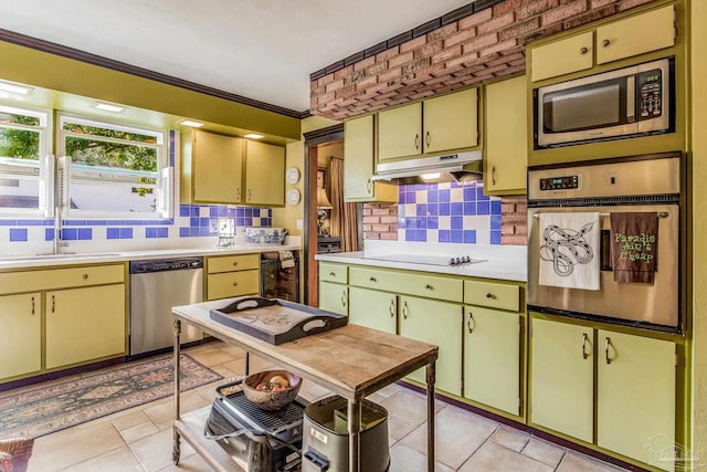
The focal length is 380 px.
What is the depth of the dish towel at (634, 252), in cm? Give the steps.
Edges: (634, 212), (634, 283)
Physical span ~ 32.7 cm
Apparent span = 283 - 212 = 71 px
Distance from the camera = focal length * physical span / apparent span = 380 * 32.7 / 71 = 175.0 cm
